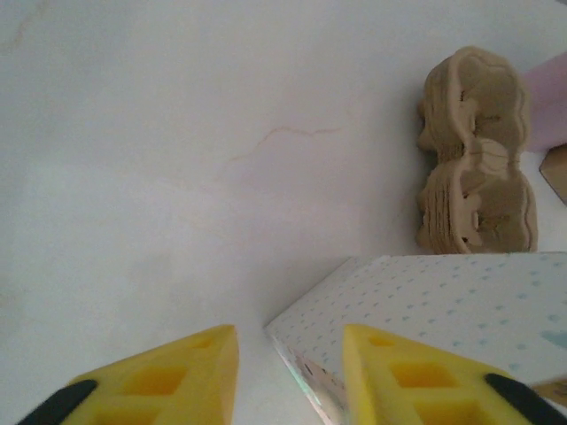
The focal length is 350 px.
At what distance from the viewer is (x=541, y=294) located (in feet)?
0.461

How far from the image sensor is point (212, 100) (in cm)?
31.3

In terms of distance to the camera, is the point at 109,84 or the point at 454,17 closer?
the point at 109,84

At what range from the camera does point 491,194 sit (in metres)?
0.350

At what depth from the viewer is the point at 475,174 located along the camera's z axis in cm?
32.7

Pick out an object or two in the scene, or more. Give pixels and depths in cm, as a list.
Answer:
- bag [443,301]: 17.5 cm

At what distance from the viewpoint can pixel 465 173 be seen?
326 mm

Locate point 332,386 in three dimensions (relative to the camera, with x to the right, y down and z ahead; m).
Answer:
(0.026, 0.092, 0.184)

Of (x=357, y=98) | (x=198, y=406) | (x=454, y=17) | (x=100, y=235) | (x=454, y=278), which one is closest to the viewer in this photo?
(x=198, y=406)

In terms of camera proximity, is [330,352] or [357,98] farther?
[357,98]

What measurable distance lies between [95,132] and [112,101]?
0.098ft

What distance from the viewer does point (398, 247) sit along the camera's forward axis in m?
0.359

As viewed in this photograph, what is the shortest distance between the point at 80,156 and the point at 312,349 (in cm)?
22.5

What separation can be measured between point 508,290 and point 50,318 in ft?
0.938

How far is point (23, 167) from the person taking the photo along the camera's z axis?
255 mm

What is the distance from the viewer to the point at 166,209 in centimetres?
28.6

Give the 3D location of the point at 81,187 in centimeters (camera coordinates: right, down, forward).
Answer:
(-15.6, -1.9, 26.7)

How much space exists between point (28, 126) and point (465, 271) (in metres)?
0.316
